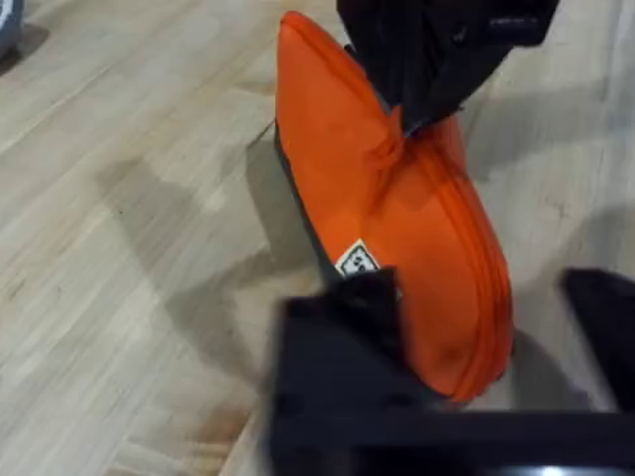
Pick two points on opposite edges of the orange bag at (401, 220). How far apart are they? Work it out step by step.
Real size ≈ 19.2 cm
Opposite edges: (327, 34), (471, 397)
Size in the image = sqrt((471 - 327)^2 + (397 - 34)^2) = 391 px
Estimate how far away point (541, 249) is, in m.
0.300
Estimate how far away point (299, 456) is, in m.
0.096
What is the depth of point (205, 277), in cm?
26.9
